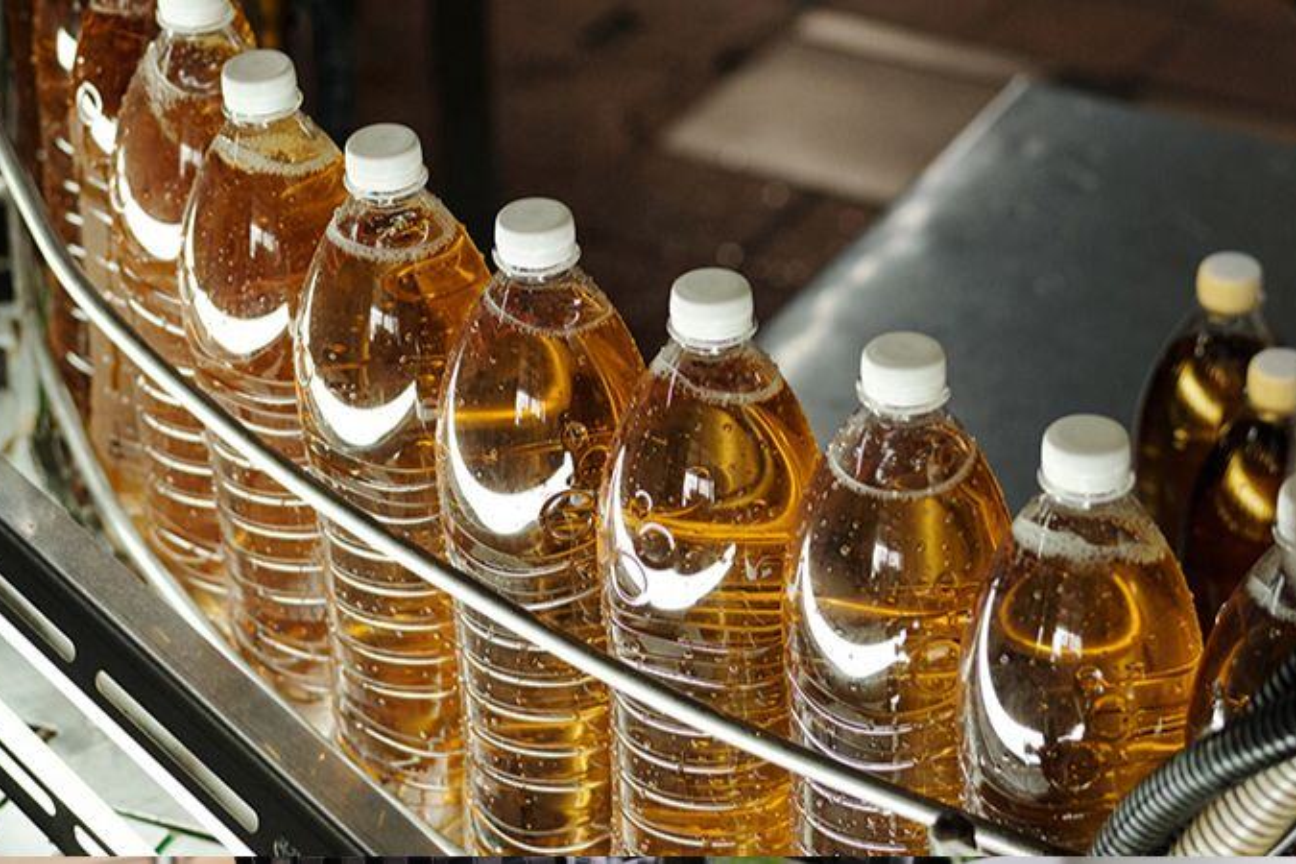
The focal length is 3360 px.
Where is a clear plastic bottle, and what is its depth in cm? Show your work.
Pixel: (386, 457)
Edges: (375, 129), (398, 797)
Apparent size = sqrt((398 - 375)^2 + (797 - 129)^2) = 668 px
Physical size: about 26.7 cm
Distance = focal length * physical size / apparent size = 3360 * 26.7 / 668 = 134.3 cm
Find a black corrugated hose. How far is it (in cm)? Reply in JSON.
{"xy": [1247, 755], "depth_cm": 98.5}
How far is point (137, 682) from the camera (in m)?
1.291
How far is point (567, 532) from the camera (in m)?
1.299
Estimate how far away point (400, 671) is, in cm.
140.5
